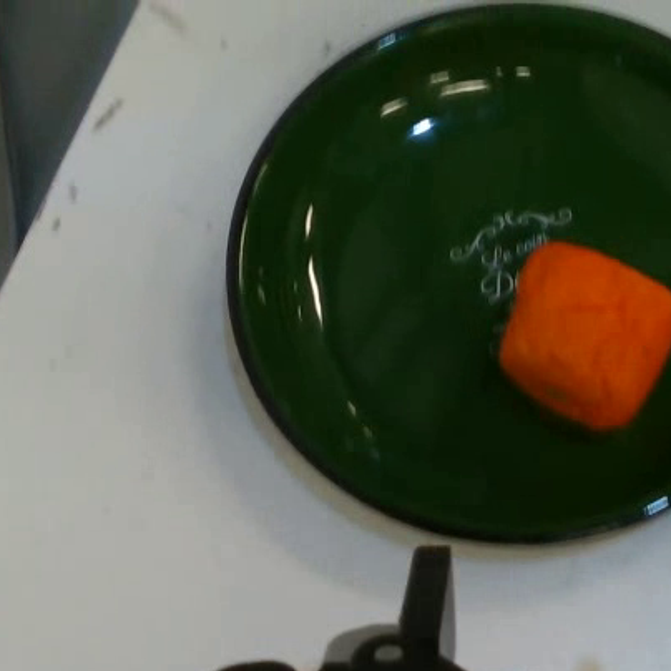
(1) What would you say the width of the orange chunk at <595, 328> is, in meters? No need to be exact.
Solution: about 0.06 m
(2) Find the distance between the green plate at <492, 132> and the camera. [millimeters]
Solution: about 431 mm
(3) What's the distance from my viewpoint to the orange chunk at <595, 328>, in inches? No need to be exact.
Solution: about 14 in
